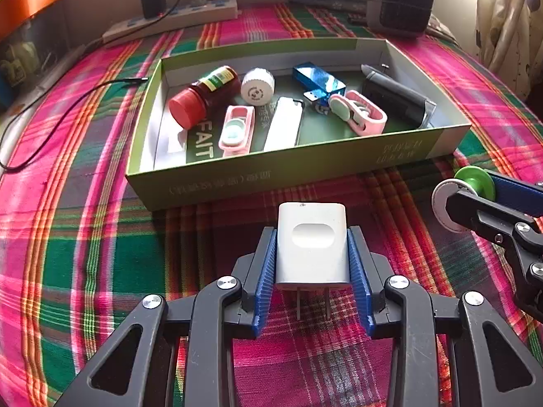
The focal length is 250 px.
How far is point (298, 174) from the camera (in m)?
0.149
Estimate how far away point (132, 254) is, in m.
0.117
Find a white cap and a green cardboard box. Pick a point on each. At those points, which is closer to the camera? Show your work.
White cap: pixel (258, 80), depth ≈ 18.7 cm
Green cardboard box: pixel (176, 166), depth ≈ 11.5 cm
Compare the depths: 11.5 < 18.7
Closer to the camera: green cardboard box
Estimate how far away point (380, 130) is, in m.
0.186
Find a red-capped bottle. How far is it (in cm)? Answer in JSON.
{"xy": [217, 88], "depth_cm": 17.7}
